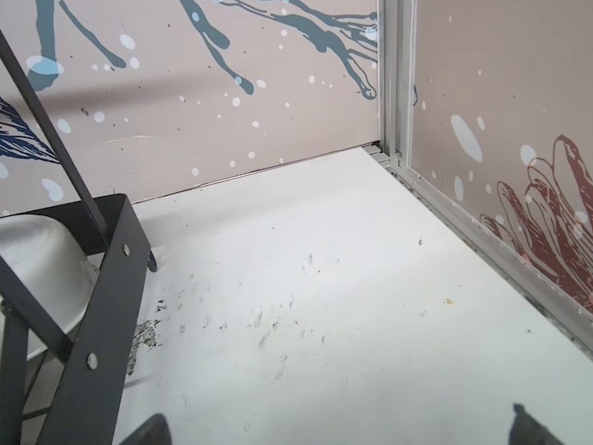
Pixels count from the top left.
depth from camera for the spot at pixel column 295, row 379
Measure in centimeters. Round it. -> Around 22cm.
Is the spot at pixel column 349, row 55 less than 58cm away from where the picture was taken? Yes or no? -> Yes.
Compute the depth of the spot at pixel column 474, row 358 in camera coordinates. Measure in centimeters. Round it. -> Around 21cm.
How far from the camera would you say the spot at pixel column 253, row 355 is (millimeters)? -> Around 242mm.
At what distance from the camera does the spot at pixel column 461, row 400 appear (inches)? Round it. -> Around 7in.
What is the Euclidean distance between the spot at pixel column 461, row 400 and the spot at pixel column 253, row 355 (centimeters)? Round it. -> Around 14cm.
